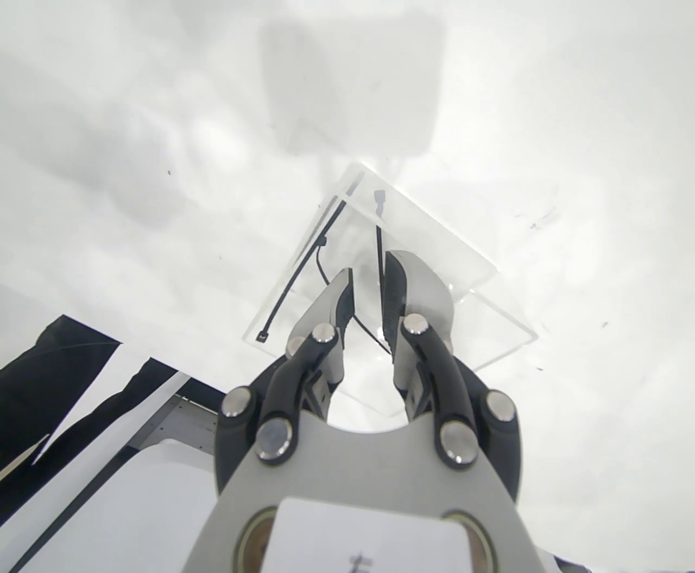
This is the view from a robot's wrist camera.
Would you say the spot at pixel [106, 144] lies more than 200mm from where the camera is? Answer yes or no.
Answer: no
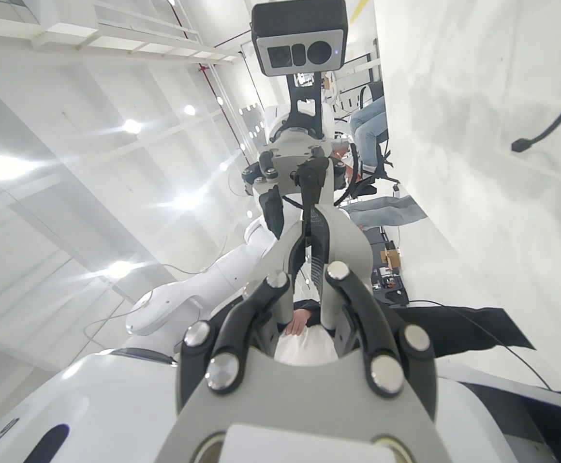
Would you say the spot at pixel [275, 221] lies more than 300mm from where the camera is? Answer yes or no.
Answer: no
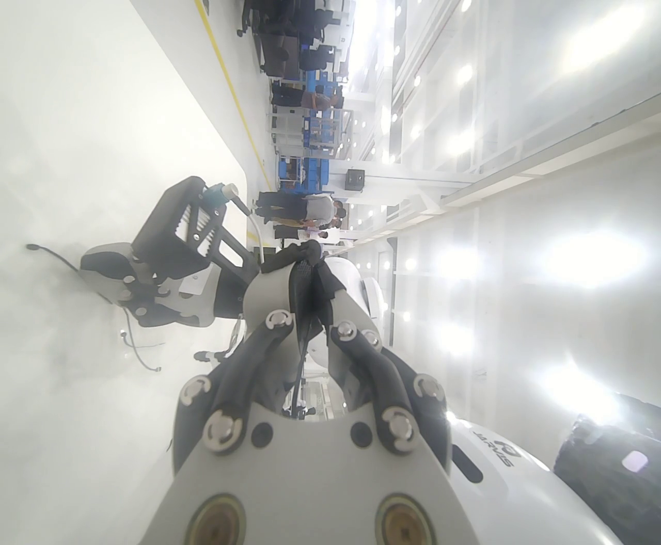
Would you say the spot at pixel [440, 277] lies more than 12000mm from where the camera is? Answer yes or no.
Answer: no
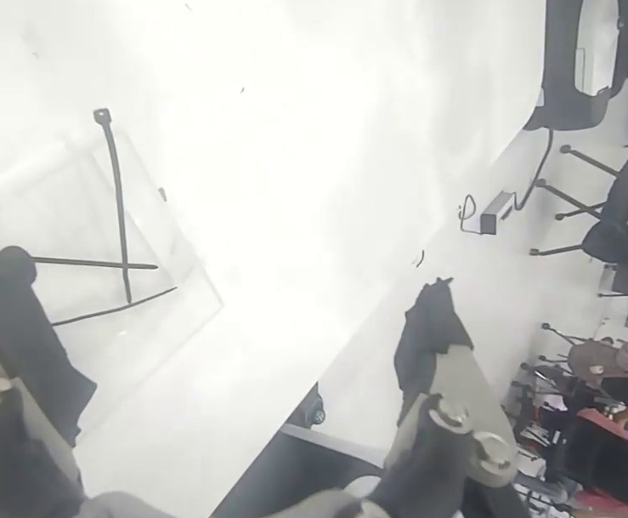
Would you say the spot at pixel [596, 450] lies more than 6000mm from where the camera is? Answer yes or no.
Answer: no
